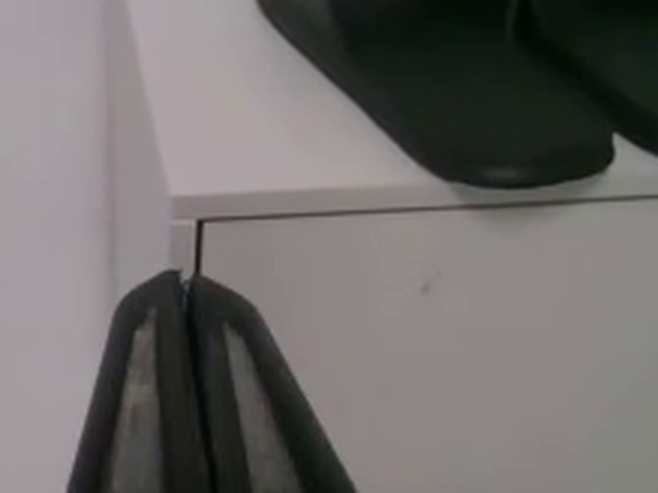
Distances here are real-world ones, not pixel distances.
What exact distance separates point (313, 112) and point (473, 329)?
4.22 inches

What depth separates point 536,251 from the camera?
0.40 meters

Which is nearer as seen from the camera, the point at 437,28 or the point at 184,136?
the point at 184,136

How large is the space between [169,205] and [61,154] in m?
0.36

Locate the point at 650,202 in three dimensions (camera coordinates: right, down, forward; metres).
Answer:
(0.115, -0.015, 0.398)

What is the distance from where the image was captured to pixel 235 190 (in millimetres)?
339

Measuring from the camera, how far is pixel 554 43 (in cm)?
44.1

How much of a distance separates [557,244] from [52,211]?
0.40 meters

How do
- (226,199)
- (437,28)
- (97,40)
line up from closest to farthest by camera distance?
1. (226,199)
2. (437,28)
3. (97,40)

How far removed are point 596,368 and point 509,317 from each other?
59 millimetres

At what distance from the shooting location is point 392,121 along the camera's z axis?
377 mm

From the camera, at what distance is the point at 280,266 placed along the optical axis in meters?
0.36

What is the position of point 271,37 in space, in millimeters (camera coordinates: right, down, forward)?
(-28, -93, 451)

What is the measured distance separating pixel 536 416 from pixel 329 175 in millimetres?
171

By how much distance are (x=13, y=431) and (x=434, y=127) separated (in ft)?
1.81

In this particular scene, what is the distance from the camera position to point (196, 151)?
13.96 inches

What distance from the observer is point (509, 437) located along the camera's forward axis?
461 millimetres

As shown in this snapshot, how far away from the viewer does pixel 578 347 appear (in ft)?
1.43

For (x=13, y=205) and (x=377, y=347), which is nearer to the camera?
(x=377, y=347)

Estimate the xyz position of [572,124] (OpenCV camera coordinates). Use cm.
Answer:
(8.4, -4.3, 38.7)

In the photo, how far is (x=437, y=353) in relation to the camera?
414 mm

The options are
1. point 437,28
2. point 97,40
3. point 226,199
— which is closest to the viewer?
point 226,199
